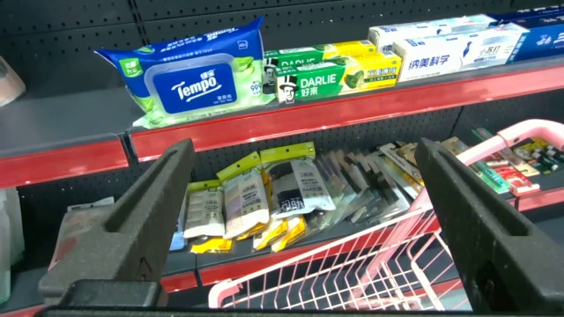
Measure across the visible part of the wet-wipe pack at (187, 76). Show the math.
Real span ≈ 17.5 cm
Opposite edges: (128, 88), (262, 62)
Apparent span = √((262 − 128)² + (88 − 62)²) = 136 px
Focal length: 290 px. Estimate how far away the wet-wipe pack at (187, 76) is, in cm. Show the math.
Distance = focal length × real span / apparent span = 290 × 17.5 / 136 = 37.3 cm
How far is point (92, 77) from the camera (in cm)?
51.4
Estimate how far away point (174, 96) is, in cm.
37.5
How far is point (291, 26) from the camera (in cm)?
64.5
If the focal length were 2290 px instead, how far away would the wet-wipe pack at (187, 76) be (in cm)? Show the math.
Distance = focal length × real span / apparent span = 2290 × 17.5 / 136 = 294.7 cm
